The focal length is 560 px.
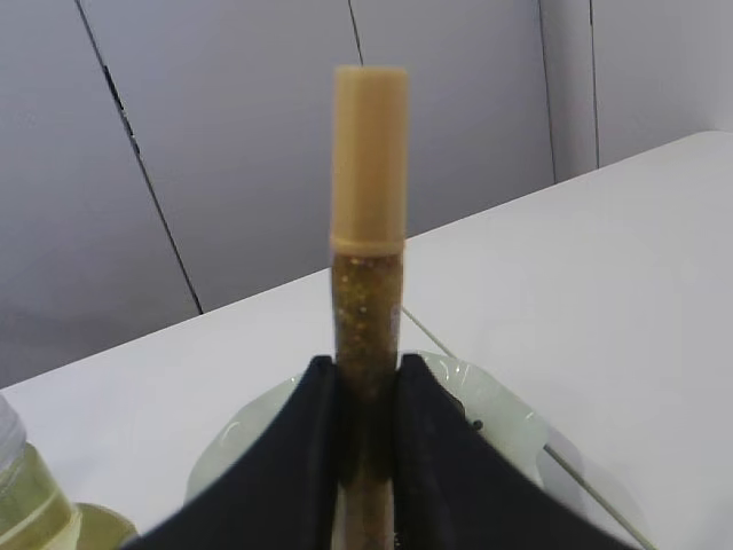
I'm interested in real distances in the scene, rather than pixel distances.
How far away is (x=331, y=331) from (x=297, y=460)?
1.675 feet

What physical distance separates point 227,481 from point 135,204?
995 millimetres

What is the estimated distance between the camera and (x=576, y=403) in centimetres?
42.1

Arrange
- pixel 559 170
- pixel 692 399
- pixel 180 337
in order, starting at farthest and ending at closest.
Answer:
pixel 559 170 → pixel 180 337 → pixel 692 399

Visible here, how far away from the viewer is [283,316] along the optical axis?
2.097 feet

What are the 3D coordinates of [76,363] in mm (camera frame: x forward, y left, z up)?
(645, 333, -126)

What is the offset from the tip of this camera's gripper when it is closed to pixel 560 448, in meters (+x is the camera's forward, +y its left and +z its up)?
(0.265, -0.132, -0.108)

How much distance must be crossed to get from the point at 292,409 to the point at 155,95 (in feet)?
3.147

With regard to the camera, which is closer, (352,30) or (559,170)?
(352,30)

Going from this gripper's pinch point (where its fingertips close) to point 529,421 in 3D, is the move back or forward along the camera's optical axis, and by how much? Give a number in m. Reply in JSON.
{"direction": "forward", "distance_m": 0.223}

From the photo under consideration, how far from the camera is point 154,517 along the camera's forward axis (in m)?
0.409

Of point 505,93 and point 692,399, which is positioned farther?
point 505,93

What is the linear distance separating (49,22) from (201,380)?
0.645m

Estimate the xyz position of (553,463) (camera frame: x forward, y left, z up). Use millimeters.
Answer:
(375, -122, -140)

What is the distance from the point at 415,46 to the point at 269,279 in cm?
53.6

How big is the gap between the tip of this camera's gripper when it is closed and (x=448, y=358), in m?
0.305

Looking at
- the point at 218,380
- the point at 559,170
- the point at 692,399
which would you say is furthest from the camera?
the point at 559,170

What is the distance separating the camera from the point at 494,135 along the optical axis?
1232 mm

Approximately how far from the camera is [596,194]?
771 millimetres

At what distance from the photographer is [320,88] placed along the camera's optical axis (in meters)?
1.042

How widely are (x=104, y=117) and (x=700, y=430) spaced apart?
0.916 meters

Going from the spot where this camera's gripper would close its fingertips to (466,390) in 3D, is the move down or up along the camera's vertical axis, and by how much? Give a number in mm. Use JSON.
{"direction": "down", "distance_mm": 70}

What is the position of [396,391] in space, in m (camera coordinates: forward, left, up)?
(0.105, -0.005, -0.026)

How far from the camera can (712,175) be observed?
743 millimetres

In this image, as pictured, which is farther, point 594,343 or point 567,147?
point 567,147

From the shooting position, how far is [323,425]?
0.292ft

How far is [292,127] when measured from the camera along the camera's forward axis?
104.6 cm
